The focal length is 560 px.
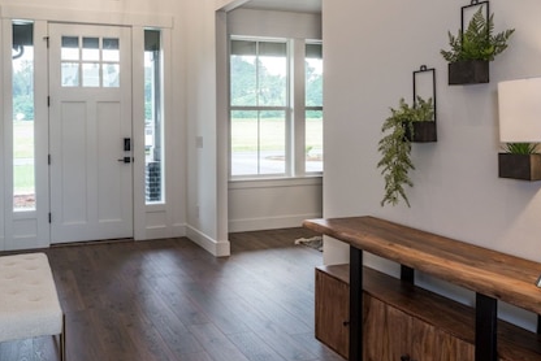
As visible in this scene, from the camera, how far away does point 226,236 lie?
5.44 meters

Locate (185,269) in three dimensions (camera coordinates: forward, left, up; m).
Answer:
(4.91, 0.75, -0.78)

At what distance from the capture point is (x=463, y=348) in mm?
2059

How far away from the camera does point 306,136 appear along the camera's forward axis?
22.7 ft

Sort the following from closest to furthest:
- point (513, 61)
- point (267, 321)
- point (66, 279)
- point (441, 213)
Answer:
point (513, 61)
point (441, 213)
point (267, 321)
point (66, 279)

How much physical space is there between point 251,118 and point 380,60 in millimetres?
3831

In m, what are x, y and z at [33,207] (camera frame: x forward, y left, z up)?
(5.60, 2.42, -0.27)

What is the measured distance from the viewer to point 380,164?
2784mm

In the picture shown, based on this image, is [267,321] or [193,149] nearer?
[267,321]

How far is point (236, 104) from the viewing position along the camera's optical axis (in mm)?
6626

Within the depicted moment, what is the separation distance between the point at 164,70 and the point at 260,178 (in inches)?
67.6

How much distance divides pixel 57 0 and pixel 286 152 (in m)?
3.12

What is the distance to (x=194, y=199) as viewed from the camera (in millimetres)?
5970

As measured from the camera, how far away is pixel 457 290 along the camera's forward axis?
8.41 feet

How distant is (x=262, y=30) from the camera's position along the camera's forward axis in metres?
6.58

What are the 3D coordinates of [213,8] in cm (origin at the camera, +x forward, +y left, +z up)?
(519, 54, 163)

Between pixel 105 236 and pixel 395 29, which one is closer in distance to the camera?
pixel 395 29

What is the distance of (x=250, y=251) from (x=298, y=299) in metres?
1.55

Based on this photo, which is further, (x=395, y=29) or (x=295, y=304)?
(x=295, y=304)

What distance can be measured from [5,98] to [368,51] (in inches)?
152

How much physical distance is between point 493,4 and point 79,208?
184 inches

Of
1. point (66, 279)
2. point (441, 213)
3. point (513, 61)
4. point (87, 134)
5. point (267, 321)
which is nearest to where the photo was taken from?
point (513, 61)

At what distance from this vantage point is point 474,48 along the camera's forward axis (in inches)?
89.6
